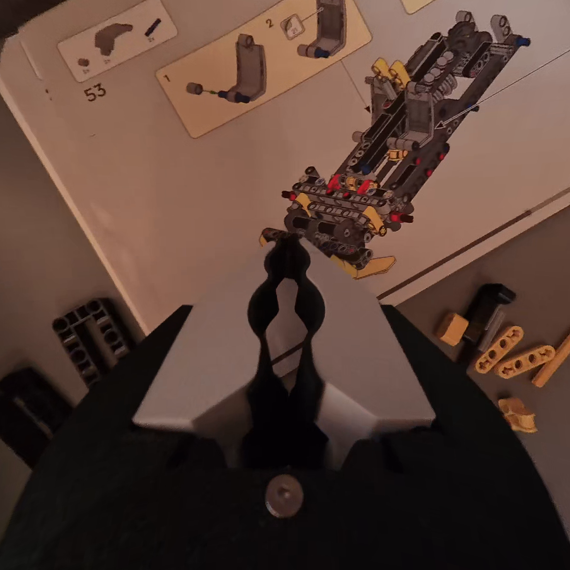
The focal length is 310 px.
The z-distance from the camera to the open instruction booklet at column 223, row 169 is 15.0cm.
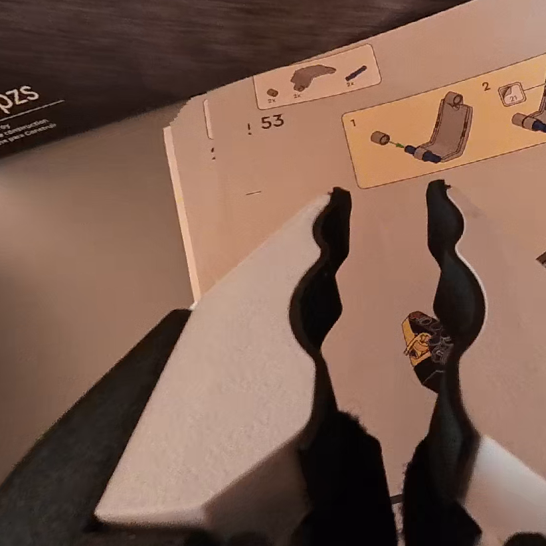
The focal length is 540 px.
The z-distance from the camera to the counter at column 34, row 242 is 23.4cm.
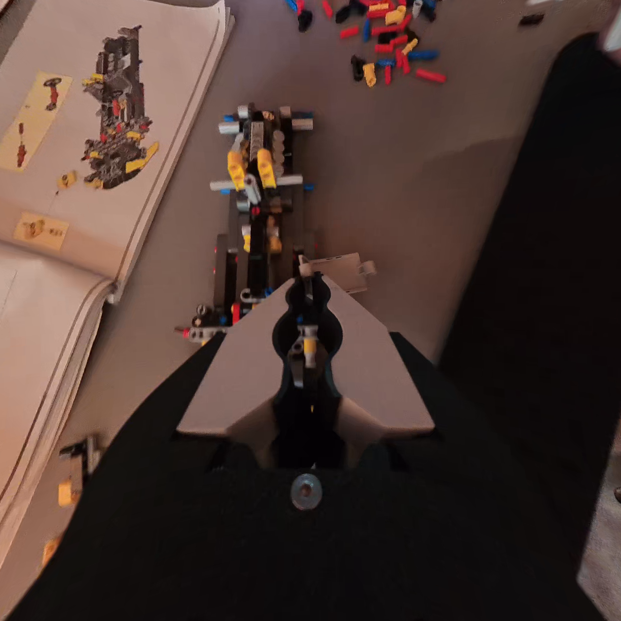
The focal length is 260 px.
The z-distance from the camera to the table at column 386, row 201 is 20.1cm.
